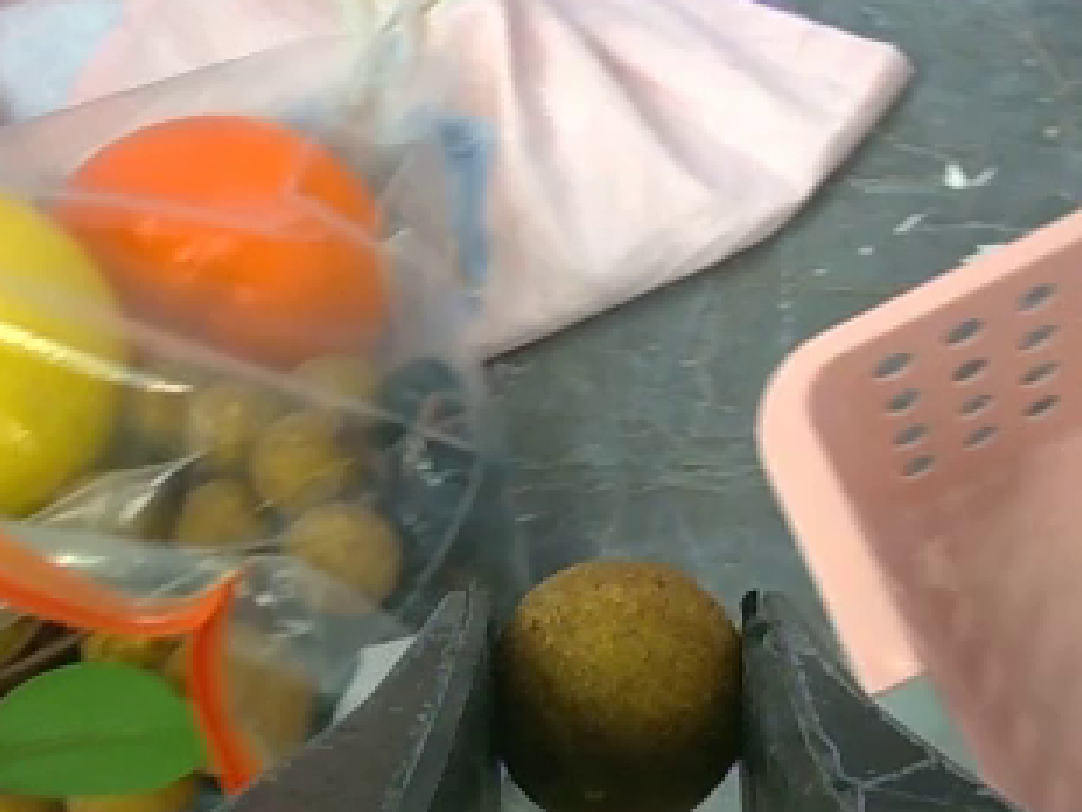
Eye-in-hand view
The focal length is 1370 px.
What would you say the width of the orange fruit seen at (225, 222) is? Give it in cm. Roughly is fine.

Approximately 7 centimeters.

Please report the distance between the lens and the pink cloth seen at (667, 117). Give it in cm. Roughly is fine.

The camera is 36 centimeters from the pink cloth seen at (667, 117).

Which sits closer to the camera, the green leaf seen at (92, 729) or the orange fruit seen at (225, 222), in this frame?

The green leaf.

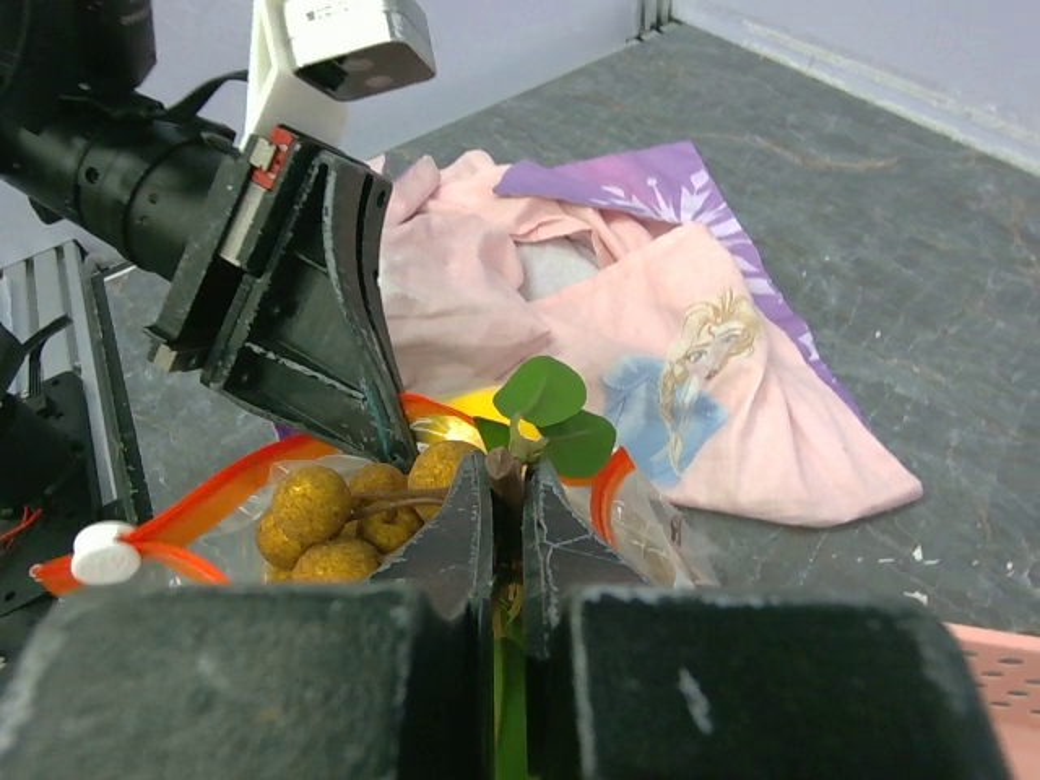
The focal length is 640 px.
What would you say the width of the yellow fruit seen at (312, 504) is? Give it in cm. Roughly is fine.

Approximately 2 centimeters.

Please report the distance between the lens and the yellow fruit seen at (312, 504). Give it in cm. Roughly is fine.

The camera is 17 centimeters from the yellow fruit seen at (312, 504).

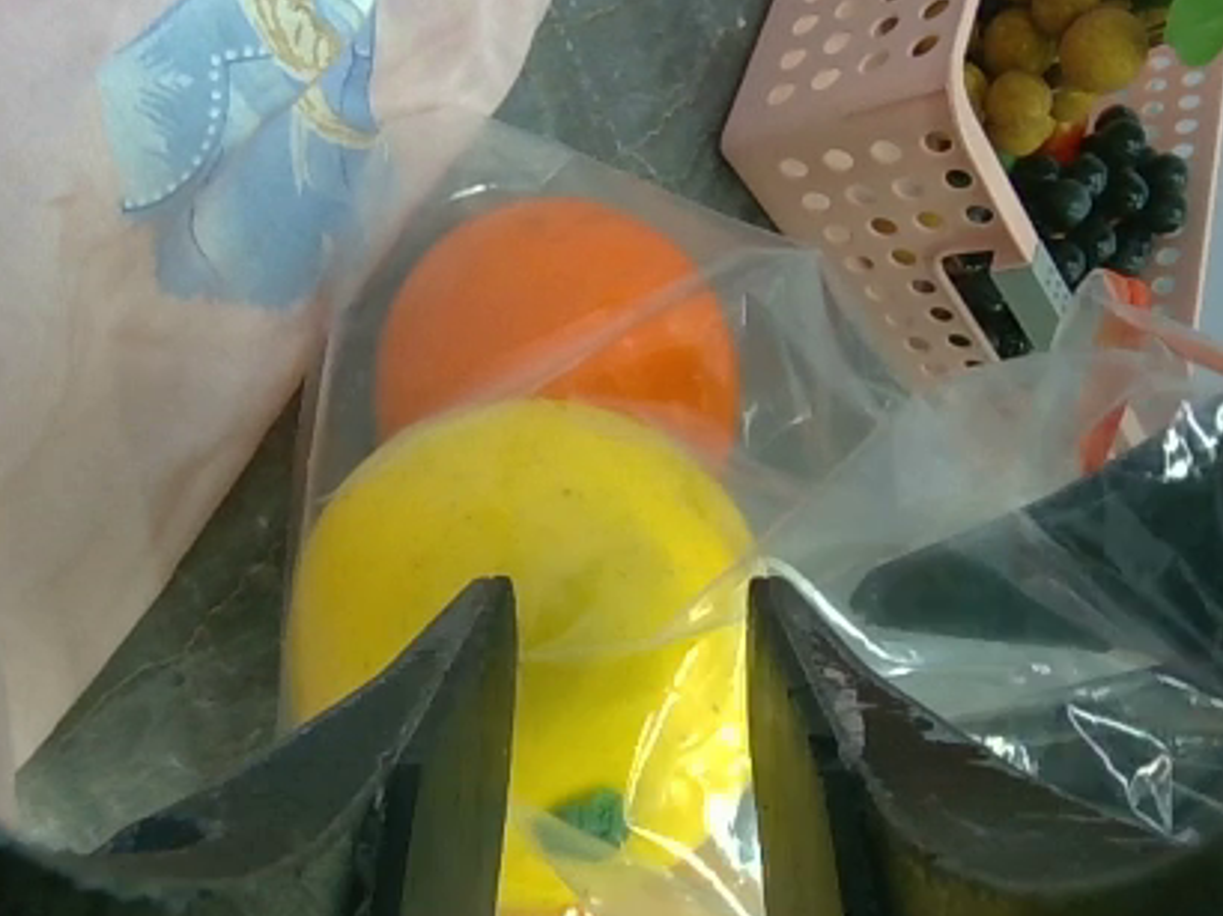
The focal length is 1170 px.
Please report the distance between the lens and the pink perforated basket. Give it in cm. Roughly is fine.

The camera is 32 centimeters from the pink perforated basket.

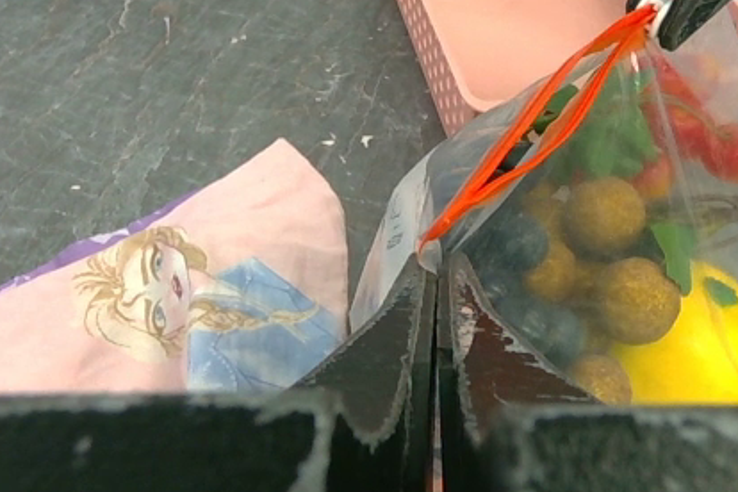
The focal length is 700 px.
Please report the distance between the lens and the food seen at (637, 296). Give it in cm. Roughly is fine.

The camera is 21 centimeters from the food seen at (637, 296).

